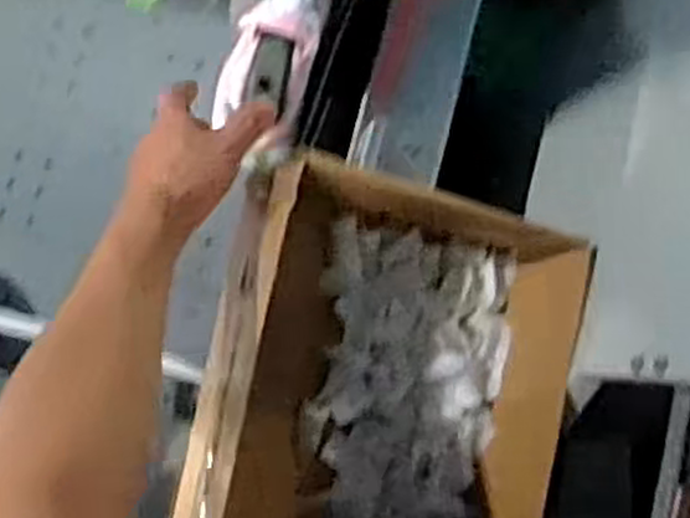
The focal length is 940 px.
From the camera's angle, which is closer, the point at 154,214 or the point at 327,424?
the point at 154,214

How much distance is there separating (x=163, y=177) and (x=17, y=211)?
24.9cm

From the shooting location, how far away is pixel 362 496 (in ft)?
2.474

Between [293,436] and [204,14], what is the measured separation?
0.369 metres

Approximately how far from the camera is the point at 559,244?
28.35 inches

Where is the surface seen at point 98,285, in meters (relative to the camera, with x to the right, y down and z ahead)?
(-0.142, 0.015, 0.536)

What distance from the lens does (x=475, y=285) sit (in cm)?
79.2

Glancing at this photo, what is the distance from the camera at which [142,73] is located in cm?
81.1

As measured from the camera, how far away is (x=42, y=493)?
425mm

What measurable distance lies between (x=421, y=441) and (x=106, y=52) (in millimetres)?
421

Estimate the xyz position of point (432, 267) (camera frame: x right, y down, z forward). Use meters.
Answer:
(0.072, 0.008, 0.783)

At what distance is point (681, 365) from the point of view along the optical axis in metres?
0.568

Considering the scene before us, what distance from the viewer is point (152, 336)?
551 millimetres

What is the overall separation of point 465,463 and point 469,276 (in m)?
0.154

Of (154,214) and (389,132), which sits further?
(389,132)

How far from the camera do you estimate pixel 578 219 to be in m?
0.815

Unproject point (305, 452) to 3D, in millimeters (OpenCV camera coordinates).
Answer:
(-31, 154, 744)

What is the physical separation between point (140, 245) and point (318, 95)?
27.0 centimetres

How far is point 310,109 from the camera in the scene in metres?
0.781

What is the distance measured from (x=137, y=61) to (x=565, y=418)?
0.461m
